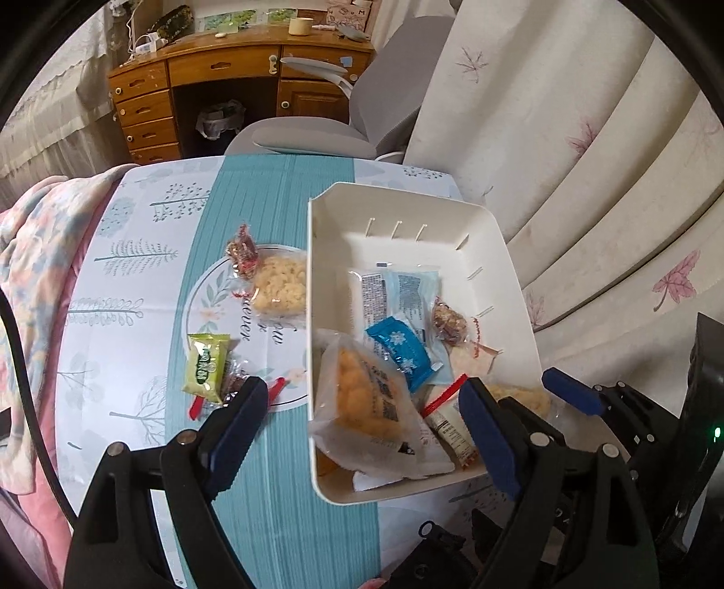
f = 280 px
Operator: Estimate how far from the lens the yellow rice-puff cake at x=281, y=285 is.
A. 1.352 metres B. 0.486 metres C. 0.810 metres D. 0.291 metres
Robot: D
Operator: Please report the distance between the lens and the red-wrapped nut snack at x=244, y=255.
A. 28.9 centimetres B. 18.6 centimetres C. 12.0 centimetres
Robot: A
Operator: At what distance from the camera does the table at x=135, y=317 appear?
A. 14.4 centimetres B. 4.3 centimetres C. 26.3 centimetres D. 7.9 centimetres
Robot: C
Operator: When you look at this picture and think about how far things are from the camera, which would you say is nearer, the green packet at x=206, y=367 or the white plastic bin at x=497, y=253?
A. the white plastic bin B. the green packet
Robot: B
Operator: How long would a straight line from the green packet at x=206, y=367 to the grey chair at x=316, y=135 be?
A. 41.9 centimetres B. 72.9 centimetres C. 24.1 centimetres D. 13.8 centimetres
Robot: A
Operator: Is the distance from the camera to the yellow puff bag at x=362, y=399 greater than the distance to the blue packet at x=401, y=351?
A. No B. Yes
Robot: A
